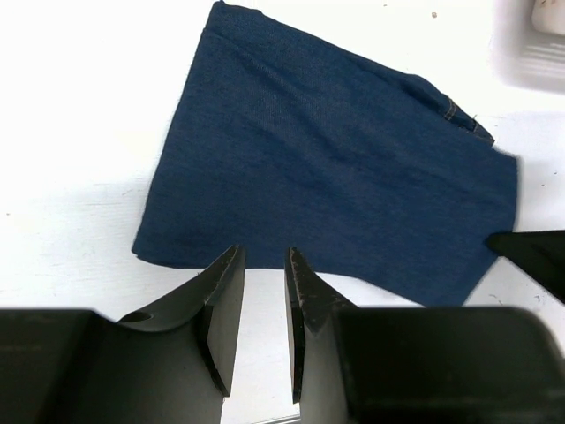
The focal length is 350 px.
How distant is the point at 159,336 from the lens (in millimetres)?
52

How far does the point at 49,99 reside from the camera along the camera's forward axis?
27.9cm

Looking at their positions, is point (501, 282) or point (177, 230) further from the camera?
point (501, 282)

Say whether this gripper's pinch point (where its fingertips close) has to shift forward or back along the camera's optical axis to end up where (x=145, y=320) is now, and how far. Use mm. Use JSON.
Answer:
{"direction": "back", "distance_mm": 77}

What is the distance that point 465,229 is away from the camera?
39.5 centimetres

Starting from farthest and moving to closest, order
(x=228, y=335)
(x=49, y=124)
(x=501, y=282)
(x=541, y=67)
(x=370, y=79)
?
(x=501, y=282), (x=541, y=67), (x=370, y=79), (x=49, y=124), (x=228, y=335)

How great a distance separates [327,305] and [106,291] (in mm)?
317

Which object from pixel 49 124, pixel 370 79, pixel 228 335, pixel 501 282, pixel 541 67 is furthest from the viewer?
pixel 501 282

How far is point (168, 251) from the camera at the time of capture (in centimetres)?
33.2

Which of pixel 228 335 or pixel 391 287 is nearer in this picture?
pixel 228 335

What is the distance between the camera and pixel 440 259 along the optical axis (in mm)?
405

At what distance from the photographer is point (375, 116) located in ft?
1.115

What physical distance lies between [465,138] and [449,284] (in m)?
0.172

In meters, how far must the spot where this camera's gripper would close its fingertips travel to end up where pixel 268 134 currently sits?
0.199

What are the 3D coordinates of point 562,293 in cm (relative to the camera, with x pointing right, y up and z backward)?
(23.3, -6.3, -27.8)

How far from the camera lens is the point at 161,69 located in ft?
0.963

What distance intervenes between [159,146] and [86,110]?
0.064 meters

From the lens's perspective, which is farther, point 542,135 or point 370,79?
point 542,135

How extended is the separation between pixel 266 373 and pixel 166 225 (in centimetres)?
22.4

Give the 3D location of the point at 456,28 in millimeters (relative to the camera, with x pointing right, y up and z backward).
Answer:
(184, 189, -348)

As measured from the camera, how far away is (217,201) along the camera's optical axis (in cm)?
33.1

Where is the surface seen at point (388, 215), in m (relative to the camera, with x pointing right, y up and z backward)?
(0.124, 0.000, -0.380)

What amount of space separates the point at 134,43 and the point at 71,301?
245mm

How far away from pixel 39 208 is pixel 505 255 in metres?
0.419

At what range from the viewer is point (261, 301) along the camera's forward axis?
1.269 ft

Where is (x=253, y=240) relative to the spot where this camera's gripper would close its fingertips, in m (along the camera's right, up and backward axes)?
(-0.017, -0.009, -0.201)

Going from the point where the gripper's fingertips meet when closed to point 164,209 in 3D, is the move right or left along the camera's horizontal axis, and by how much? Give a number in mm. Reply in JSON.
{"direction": "left", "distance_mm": 98}
